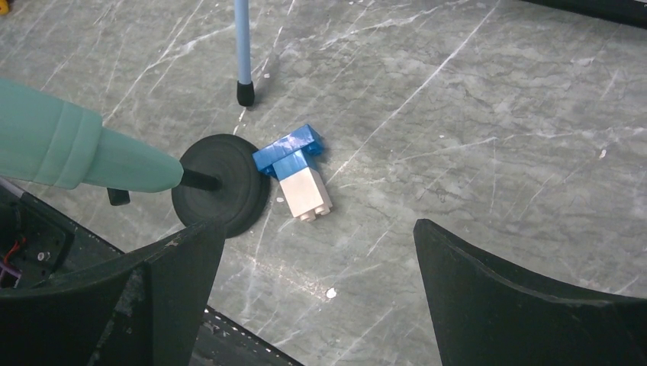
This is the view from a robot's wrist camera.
Query: So how far is the microphone at column 69, row 149 from the spot at column 159, row 216?
(A) 35.6 in
(B) 20.4 in
(C) 11.6 in
(D) 62.3 in
Result: C
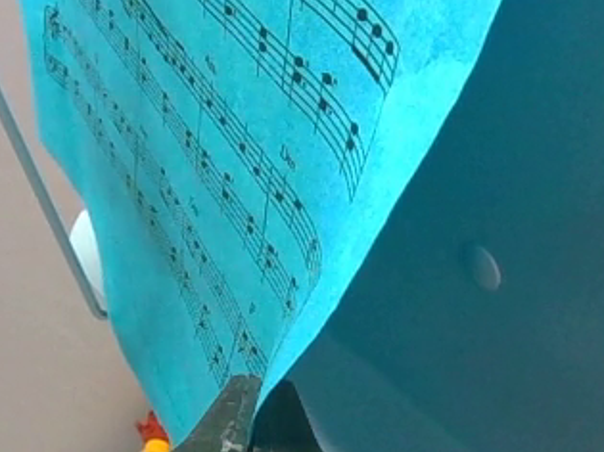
Query: So how far is the spot at column 336, row 69 from the sheet-music page at column 231, row 67?
(A) 1.2 in
(B) 0.3 in
(C) 0.1 in
(D) 0.6 in
Result: A
